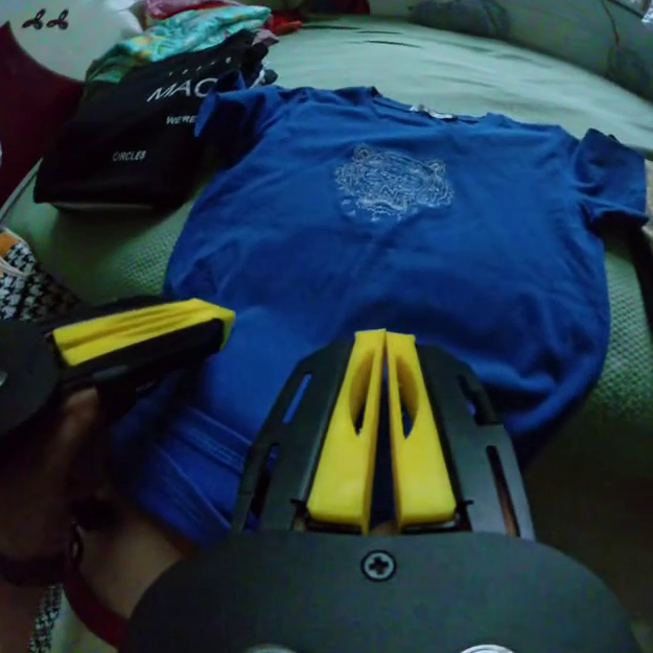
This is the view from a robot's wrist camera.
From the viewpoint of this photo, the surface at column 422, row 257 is 265mm away.
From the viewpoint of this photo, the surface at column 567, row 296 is 220mm away.
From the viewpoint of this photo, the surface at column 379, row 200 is 311mm away.
